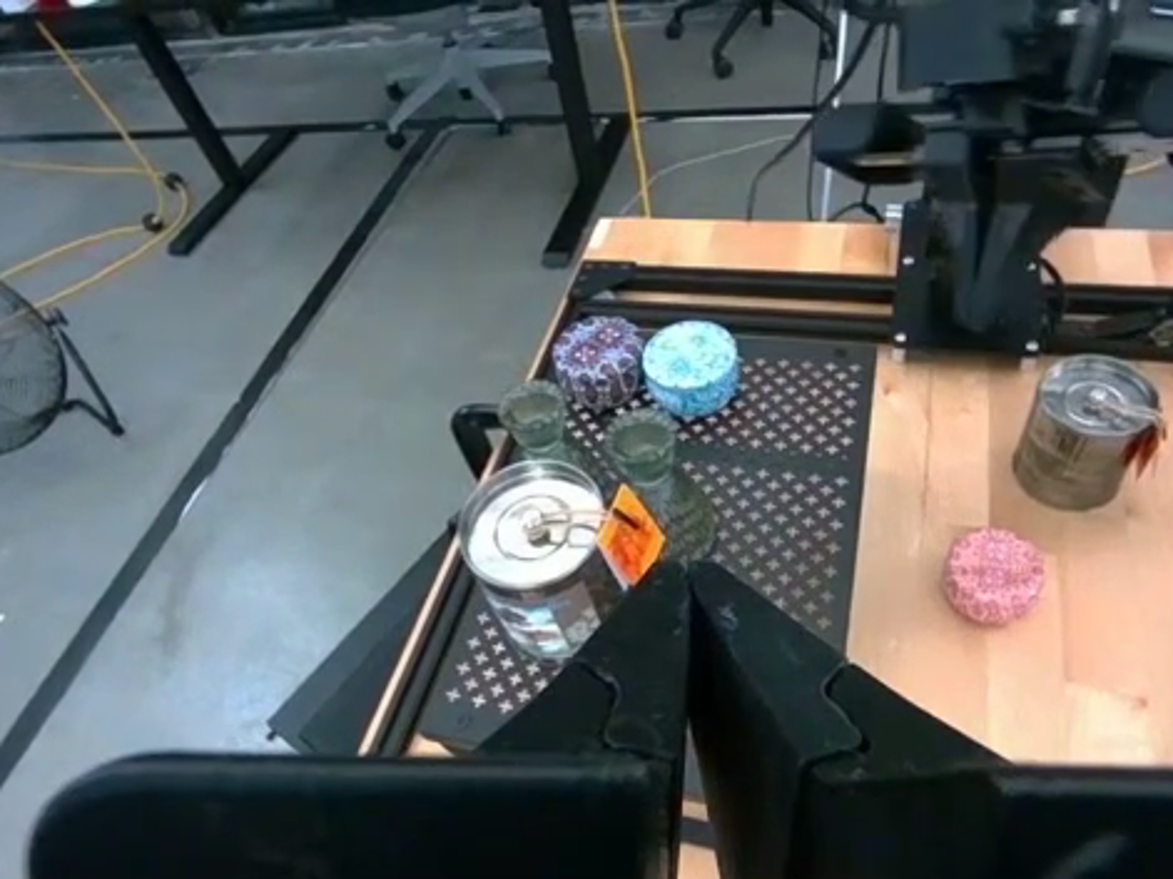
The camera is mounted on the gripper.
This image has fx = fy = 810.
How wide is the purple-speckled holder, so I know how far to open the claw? 5.9 centimetres.
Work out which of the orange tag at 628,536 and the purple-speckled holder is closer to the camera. The orange tag.
